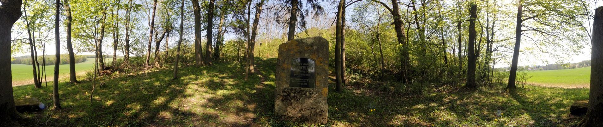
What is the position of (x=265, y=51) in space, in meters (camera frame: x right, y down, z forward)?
(-2.72, -0.91, 16.67)

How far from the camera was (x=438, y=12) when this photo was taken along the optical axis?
928 centimetres

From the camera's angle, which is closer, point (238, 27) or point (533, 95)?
point (533, 95)

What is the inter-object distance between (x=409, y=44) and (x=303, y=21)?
5163 mm

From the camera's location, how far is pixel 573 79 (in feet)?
45.0

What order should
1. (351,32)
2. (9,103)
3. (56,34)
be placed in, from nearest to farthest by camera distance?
(9,103), (56,34), (351,32)

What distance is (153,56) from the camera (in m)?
14.1

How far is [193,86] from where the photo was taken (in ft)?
25.9

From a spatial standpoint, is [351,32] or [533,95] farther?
[351,32]

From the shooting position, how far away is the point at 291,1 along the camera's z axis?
10.6 meters

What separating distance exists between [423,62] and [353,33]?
13.2ft

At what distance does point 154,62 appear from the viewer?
471 inches

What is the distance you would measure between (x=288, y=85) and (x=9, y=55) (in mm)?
5457

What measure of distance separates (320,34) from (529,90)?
9.79 meters

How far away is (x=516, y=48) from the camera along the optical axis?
9.19 m

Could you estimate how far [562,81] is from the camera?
44.2ft

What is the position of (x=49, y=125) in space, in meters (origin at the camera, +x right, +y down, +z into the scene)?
(-5.10, 1.26, 4.43)

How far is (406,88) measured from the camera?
28.7 ft

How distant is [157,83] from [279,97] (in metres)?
5.48

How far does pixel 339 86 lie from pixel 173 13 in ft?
32.8

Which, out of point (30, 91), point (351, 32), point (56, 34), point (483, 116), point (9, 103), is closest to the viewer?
point (9, 103)

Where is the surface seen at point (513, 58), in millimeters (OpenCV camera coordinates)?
(9029, -209, 9312)

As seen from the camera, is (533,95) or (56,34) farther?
(533,95)
